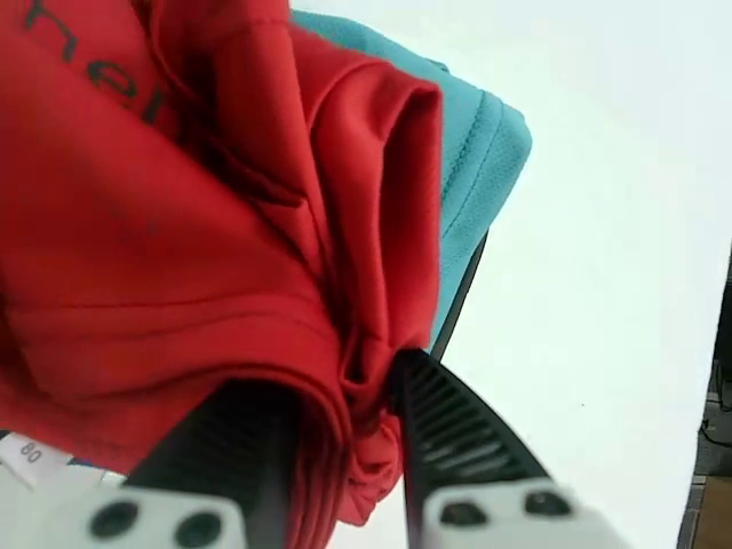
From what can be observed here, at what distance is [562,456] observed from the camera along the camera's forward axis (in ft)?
0.97

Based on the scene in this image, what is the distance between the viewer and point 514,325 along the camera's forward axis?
0.919ft

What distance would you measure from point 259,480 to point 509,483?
0.131 ft

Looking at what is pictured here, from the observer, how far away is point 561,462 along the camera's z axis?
11.59 inches

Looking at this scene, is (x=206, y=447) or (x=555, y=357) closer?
(x=206, y=447)

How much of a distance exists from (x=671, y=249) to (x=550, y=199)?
0.10 m

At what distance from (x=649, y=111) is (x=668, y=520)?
257mm

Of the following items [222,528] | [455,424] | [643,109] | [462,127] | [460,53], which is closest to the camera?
[222,528]

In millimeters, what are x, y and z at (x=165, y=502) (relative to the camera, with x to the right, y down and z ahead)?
(-31, 33, 75)

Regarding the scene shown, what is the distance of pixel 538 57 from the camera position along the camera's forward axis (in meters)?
0.28

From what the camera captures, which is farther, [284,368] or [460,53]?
[460,53]

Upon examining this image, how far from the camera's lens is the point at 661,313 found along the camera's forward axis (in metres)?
0.32

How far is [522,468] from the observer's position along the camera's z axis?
86mm

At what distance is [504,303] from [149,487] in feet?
0.74

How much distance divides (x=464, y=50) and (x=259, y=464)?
0.784 feet

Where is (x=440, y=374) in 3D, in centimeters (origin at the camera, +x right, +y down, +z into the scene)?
(1.4, 2.3, 11.8)

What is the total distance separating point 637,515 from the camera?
1.040ft

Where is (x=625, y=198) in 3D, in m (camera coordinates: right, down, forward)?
(0.147, -0.045, 0.308)

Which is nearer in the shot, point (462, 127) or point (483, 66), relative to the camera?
point (462, 127)

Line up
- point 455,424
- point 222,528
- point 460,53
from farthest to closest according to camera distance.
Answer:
point 460,53 > point 455,424 > point 222,528

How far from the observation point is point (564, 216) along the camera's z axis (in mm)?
291

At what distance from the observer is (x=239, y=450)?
0.09 m

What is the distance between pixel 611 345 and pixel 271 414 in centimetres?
25.9
